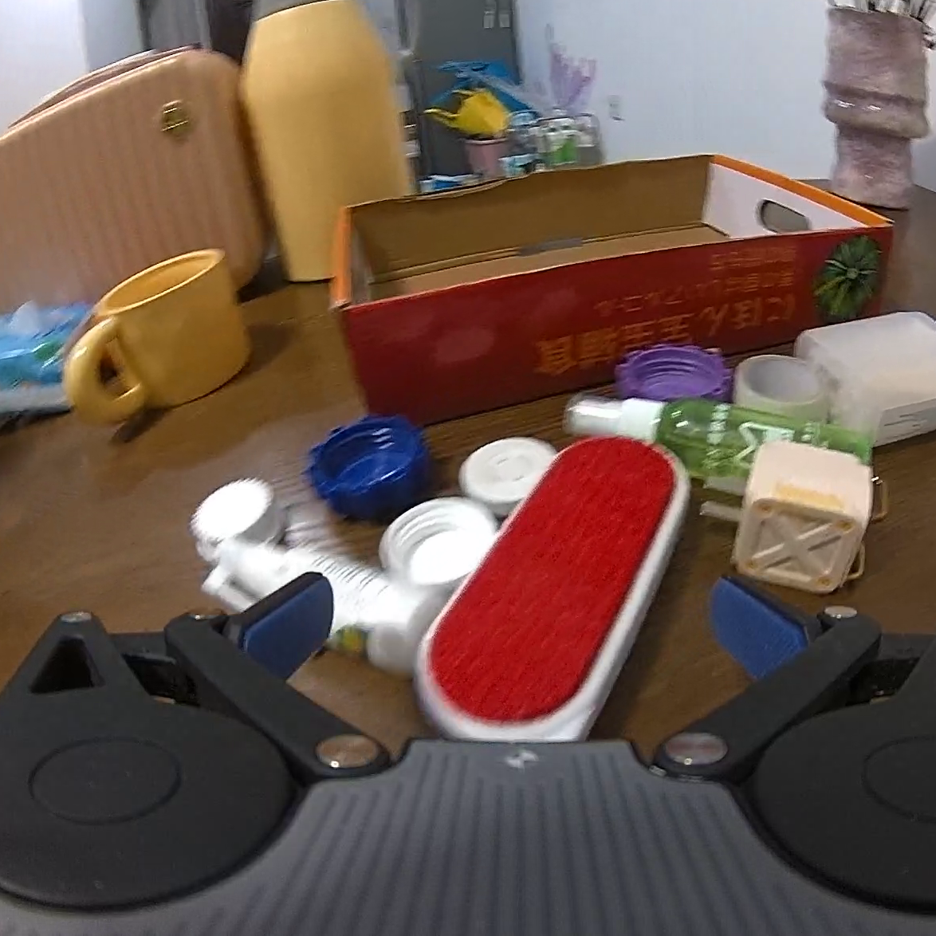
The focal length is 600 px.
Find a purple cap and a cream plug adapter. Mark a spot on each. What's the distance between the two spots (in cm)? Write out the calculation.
Purple cap: pixel (675, 368), depth ≈ 28.8 cm
Cream plug adapter: pixel (804, 534), depth ≈ 18.0 cm
Offset across the image ≈ 6.7 cm
Depth offset = 28.8 - 18.0 = 10.8 cm
Straight-line distance = √(offset across the image² + depth offset²) = √(6.7² + 10.8²) = 12.7 cm
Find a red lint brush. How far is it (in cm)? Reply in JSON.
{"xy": [558, 580], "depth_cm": 17.5}
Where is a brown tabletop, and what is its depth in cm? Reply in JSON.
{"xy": [90, 537], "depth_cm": 25.0}
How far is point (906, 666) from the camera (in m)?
0.079
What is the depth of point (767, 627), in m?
0.112
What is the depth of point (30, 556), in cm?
24.0
